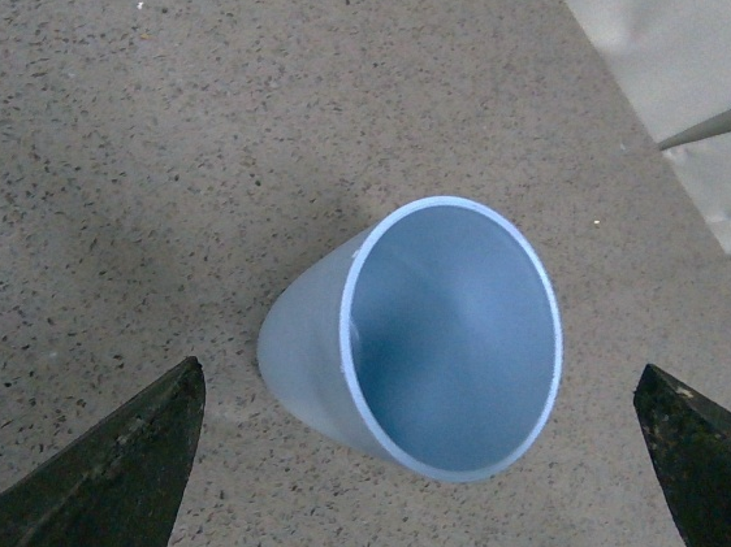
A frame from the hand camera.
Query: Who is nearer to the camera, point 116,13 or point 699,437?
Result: Point 699,437.
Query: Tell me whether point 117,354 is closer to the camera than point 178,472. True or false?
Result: False.
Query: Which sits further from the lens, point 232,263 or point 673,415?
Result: Point 232,263.
